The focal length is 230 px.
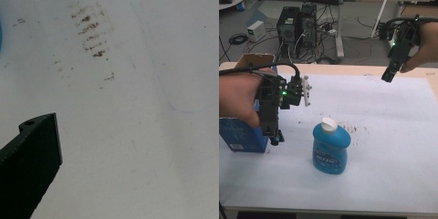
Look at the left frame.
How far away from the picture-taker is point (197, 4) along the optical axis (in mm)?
274

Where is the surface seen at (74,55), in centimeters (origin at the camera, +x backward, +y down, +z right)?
(-30.0, -6.9, -4.4)

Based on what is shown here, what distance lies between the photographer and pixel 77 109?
0.31 meters

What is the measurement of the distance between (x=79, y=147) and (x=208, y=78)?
0.654ft

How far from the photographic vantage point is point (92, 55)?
0.30m

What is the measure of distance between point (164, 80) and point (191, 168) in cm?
13.4

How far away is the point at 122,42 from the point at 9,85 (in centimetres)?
15.7

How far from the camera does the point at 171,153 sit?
1.032ft

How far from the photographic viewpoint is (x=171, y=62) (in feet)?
0.95

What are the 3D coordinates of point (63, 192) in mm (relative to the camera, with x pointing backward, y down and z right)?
(-338, 119, -65)

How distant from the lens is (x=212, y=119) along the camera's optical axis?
0.30m

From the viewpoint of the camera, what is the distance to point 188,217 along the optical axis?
0.33 meters

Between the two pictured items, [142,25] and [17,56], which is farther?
[17,56]

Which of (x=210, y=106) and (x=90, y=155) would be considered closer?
(x=210, y=106)

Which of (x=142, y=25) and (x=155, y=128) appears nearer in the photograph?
(x=142, y=25)

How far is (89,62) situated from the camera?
0.30m

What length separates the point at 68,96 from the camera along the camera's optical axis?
0.31 m

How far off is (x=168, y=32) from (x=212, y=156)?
0.606ft

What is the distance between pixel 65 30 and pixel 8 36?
0.07 meters

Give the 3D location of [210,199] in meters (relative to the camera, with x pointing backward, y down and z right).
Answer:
(-0.324, 0.136, 0.151)

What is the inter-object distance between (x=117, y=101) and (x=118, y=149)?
0.223 ft
